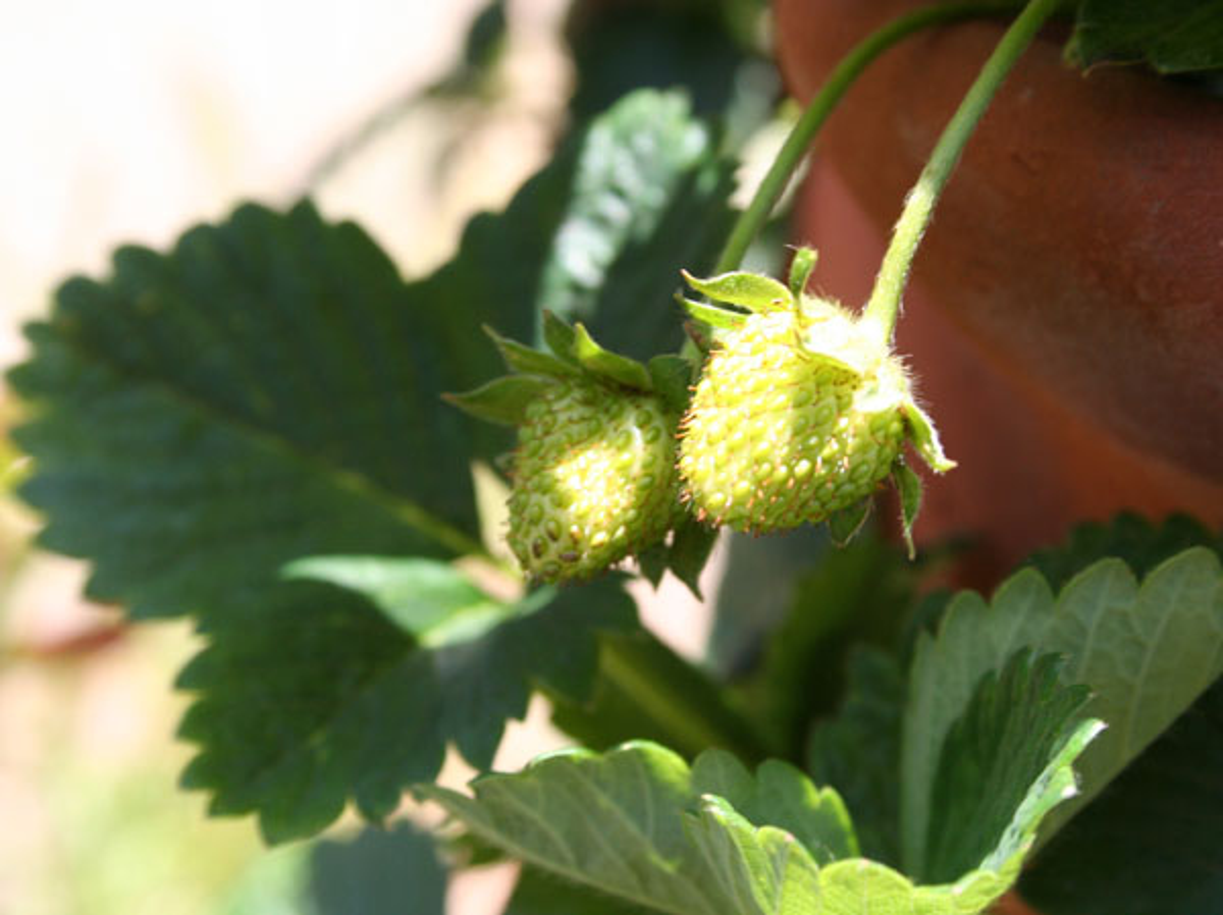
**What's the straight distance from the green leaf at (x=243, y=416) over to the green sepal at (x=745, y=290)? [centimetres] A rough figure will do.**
9 cm

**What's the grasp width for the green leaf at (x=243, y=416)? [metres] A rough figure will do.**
0.05 m

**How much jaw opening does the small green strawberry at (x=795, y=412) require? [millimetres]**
18 mm

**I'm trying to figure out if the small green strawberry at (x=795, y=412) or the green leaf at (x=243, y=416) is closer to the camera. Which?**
the small green strawberry

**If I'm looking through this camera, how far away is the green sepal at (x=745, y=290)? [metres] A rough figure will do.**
0.17 m

